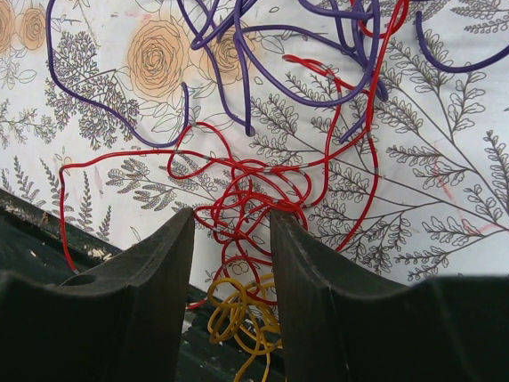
Which sits nearest the claw tips: the yellow coil near (x=239, y=310) or the red knot near (x=248, y=191)? Reply in plain English.

Closest is the red knot.

